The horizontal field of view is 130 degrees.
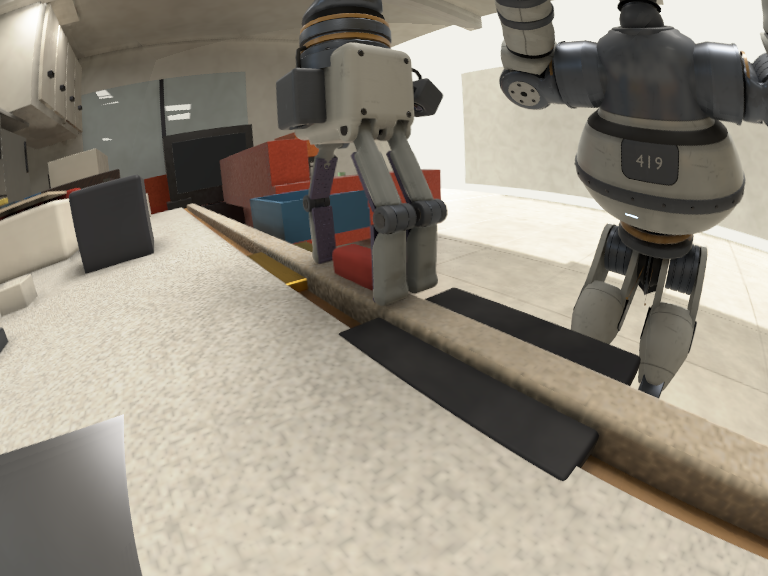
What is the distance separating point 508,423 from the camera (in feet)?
0.373

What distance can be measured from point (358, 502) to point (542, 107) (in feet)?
2.057

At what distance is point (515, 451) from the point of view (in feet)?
0.332

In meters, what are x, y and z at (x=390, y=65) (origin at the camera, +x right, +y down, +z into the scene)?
(0.004, -0.133, 0.171)

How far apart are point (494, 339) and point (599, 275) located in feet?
2.006

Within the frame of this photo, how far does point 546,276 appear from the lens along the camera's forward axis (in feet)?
7.350

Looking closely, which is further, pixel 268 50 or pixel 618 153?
pixel 268 50

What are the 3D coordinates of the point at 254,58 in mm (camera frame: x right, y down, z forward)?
(-2134, -3782, 4383)

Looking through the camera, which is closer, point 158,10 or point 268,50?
point 158,10

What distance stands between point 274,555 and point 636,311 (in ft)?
7.241

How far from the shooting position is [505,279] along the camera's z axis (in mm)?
2227

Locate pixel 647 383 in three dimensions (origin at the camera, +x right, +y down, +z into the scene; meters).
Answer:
(0.467, 0.169, 0.454)

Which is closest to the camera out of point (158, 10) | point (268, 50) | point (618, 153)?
point (618, 153)

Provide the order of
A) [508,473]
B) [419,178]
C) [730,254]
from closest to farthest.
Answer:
[508,473] < [419,178] < [730,254]

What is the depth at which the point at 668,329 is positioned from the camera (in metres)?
0.436

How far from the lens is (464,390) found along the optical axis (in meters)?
0.135

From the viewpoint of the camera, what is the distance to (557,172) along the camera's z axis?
23.626ft

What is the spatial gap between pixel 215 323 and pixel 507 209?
17.545 feet

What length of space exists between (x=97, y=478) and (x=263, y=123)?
19.233ft

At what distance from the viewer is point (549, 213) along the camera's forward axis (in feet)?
15.285

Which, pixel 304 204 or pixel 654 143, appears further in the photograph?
pixel 654 143

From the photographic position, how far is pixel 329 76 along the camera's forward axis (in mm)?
172

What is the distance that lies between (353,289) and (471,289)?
6.422ft
